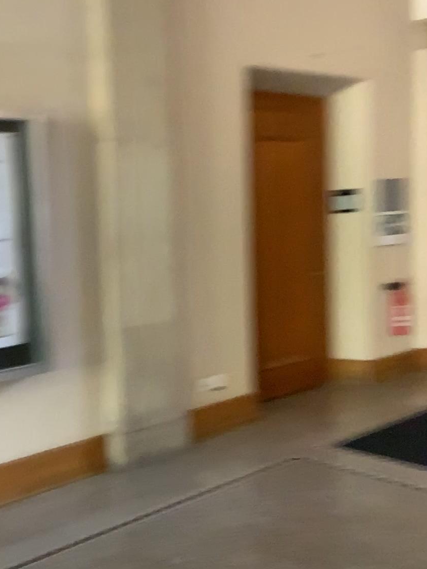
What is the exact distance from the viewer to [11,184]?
4.59 m

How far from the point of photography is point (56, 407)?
4.94m

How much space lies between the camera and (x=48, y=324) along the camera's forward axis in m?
4.86

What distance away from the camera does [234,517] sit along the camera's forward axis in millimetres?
4289
